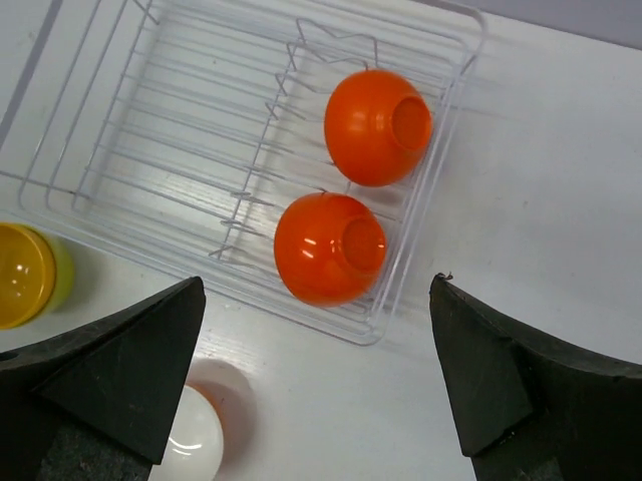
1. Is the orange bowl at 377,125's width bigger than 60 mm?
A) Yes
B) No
A)
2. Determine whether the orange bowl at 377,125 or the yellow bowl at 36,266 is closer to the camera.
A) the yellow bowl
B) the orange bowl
B)
